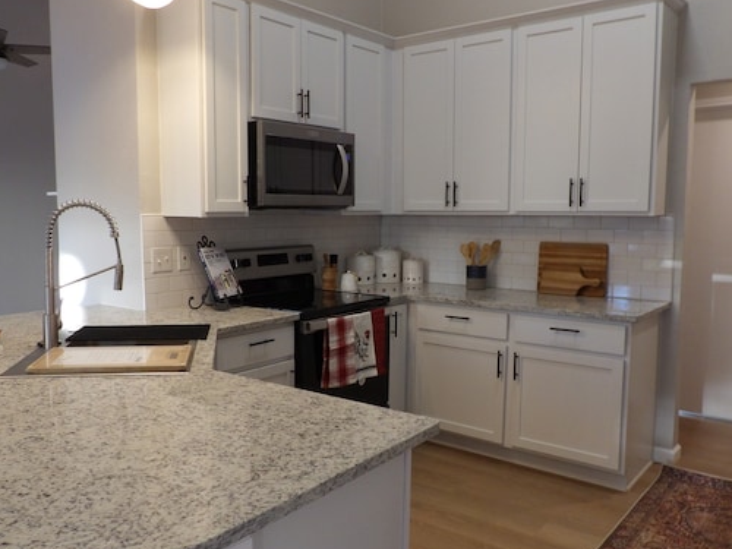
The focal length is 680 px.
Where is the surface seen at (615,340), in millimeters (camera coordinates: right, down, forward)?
(1160, 307, 3180)

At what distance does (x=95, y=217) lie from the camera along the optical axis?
3.32 metres

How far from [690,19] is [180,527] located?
11.8 feet

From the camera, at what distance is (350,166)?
3.73 m

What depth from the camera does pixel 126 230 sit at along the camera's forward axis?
317 centimetres

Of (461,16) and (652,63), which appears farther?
(461,16)

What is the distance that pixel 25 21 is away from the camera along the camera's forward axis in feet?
23.1

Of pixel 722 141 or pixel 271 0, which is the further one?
pixel 722 141

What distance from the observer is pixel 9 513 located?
3.23 ft

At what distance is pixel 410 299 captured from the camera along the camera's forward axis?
3806 millimetres

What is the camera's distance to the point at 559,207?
3.60 metres

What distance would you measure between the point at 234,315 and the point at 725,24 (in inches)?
110

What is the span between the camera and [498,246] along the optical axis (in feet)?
13.5

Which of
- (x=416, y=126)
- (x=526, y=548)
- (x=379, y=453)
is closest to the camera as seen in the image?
(x=379, y=453)

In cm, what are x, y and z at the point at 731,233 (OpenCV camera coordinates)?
(224, -25, 424)

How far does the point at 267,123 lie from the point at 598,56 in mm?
1681

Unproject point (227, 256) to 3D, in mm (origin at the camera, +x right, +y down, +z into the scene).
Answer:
(-696, -88, 3385)

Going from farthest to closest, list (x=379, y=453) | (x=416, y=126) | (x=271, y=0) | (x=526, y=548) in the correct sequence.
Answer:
1. (x=416, y=126)
2. (x=271, y=0)
3. (x=526, y=548)
4. (x=379, y=453)

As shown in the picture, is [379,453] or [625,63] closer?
[379,453]

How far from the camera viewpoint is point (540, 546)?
2723 millimetres

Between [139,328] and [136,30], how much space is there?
4.67 feet

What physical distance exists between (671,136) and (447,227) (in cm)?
138

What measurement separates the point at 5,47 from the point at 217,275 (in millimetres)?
3104
